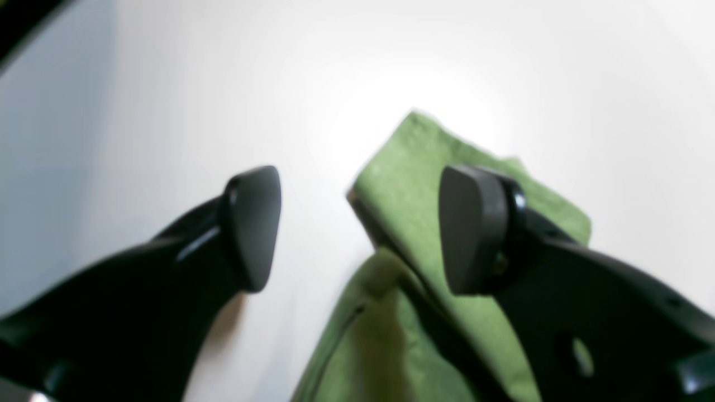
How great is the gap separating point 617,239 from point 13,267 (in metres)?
0.34

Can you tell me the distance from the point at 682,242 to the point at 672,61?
162 mm

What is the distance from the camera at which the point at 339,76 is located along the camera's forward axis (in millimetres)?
209

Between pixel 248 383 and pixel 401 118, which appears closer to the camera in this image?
pixel 248 383

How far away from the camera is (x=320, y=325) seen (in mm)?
156

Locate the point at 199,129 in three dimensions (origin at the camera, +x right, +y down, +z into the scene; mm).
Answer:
(-100, -45, 185)

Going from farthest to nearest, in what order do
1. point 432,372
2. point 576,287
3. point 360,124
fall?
point 360,124
point 432,372
point 576,287

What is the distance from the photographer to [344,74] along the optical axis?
0.21 m

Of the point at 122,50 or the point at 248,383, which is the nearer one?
the point at 248,383

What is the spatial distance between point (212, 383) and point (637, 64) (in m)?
0.37

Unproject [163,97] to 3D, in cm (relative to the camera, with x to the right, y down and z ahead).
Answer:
(-12.6, -6.7, 19.0)

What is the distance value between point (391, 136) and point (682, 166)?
0.693 ft

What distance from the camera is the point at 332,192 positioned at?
0.590 feet

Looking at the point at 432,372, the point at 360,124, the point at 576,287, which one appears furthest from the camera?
the point at 360,124

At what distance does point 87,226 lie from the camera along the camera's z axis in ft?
0.52

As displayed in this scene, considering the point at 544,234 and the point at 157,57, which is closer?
the point at 544,234

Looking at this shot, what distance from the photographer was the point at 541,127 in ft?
0.69

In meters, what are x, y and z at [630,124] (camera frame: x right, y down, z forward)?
(0.196, -0.058, 0.220)

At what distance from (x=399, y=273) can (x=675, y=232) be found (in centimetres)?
19.0

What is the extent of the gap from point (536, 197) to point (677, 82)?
181mm

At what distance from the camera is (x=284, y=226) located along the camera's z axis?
17.0 centimetres

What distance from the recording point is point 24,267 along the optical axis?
0.489 ft

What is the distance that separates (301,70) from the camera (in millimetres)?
207
